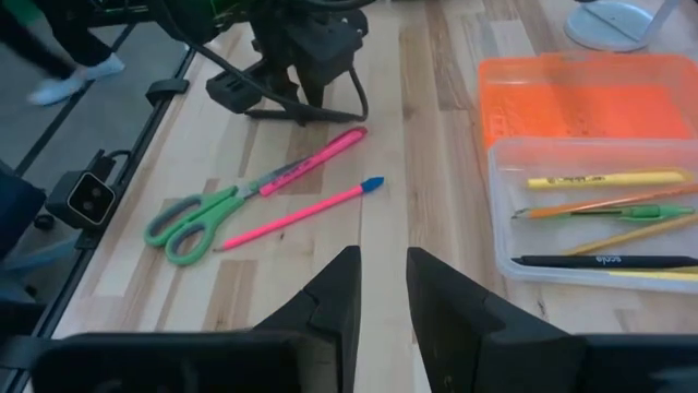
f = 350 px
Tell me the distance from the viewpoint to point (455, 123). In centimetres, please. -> Roughly 40.3 cm from the viewpoint.
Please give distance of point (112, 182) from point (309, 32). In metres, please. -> ~0.279 m
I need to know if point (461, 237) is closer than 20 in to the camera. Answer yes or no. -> Yes.
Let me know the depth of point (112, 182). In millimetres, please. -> Estimated at 402 mm.
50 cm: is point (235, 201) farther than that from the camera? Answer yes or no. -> No.
